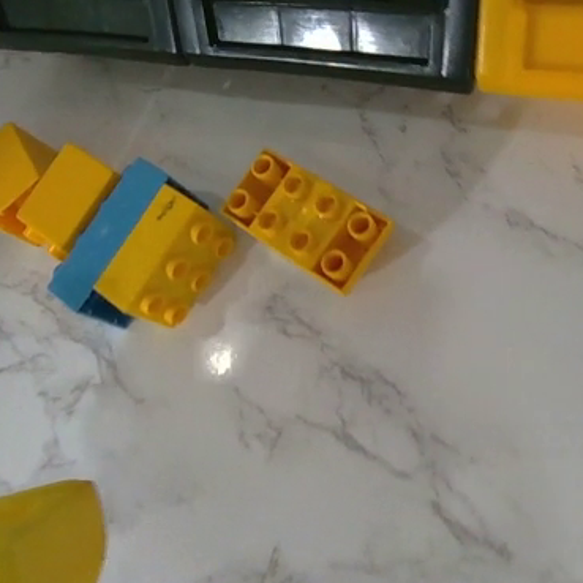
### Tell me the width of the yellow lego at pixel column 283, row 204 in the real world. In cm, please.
Around 2.9 centimeters.

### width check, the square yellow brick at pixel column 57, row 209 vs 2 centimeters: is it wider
Yep.

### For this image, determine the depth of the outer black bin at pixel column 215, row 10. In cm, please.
Around 24.0 centimeters.

